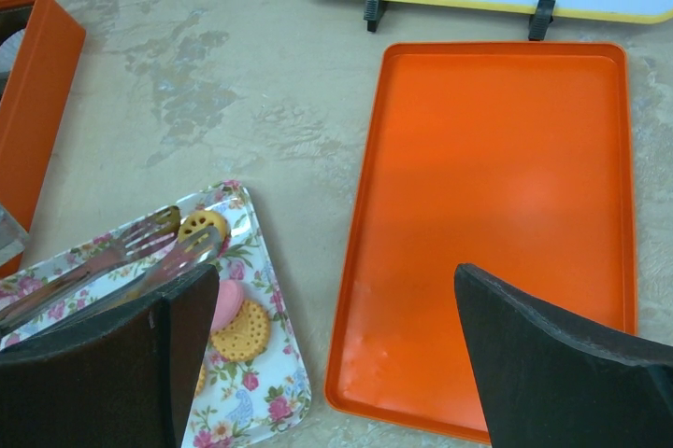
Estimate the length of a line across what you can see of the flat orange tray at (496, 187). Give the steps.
Actual size ≈ 20.7 cm
Edge pixels: (354, 209), (635, 258)
Size in pixels = sqrt((635 - 354)^2 + (258 - 209)^2) = 285 px
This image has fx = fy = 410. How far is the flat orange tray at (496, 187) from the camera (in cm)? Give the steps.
Depth = focal length * actual size / size in pixels = 410 * 20.7 / 285 = 29.8 cm
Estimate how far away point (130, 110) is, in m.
0.434
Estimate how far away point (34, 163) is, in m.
0.415
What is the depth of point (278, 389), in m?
0.306
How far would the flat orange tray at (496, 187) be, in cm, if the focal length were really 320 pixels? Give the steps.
Depth = focal length * actual size / size in pixels = 320 * 20.7 / 285 = 23.2 cm
